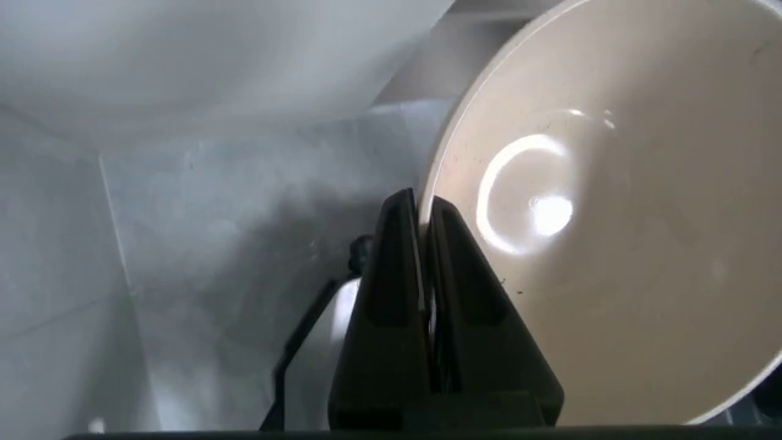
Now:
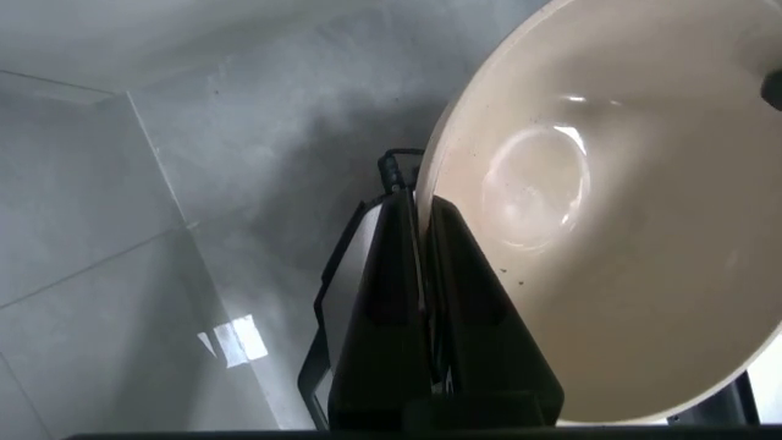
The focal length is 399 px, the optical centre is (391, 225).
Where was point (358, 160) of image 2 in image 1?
[315, 243]
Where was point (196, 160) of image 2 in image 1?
[156, 227]
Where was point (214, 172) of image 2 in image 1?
[173, 241]
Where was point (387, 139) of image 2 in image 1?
[343, 227]
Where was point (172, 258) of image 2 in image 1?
[114, 324]
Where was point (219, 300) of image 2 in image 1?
[148, 374]
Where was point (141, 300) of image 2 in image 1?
[85, 365]
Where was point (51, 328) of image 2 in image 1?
[7, 385]
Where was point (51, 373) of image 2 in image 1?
out of view
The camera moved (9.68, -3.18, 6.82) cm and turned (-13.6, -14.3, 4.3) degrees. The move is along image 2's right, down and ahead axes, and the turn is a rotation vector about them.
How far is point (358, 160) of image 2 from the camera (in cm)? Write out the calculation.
Same point in image 1: (315, 243)
Lens distortion: small
With the camera's turn undone = (315, 243) rotated by (13.6, 14.3, -4.3) degrees = (413, 149)
Disparity in x = 413 - 358 = 55 px
Pixels from centre = 413 - 391 = 22 px
Depth = (focal length * move right - pixels from centre * move ahead) / disparity = (399 * 9.68 - 22 * 6.82) / 55 = (3862.32 - 150.04) / 55 = 3712.28 / 55 = 67.5 cm
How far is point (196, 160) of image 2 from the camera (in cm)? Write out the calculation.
Same point in image 1: (156, 227)
Lens distortion: small
With the camera's turn undone = (156, 227) rotated by (13.6, 14.3, -4.3) degrees = (269, 148)
Disparity in x = 269 - 196 = 73 px
Pixels from centre = 269 - 391 = -122 px
Depth = (focal length * move right - pixels from centre * move ahead) / disparity = (399 * 9.68 - (-122) * 6.82) / 73 = (3862.32 - (-832.04)) / 73 = 4694.36 / 73 = 64.3 cm
